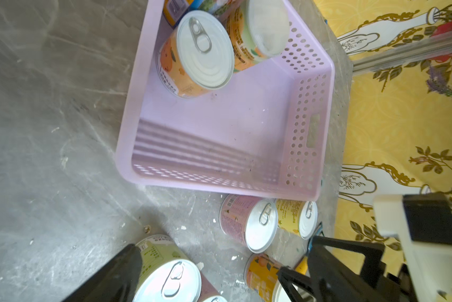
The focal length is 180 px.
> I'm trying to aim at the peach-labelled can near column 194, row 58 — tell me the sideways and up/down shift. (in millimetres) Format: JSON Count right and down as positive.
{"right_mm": -28, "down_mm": -88}
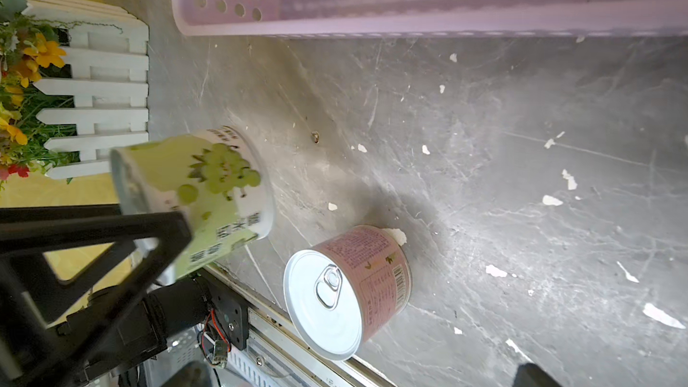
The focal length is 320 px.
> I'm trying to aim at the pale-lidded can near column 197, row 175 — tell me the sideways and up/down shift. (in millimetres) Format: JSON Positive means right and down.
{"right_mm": -83, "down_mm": -21}
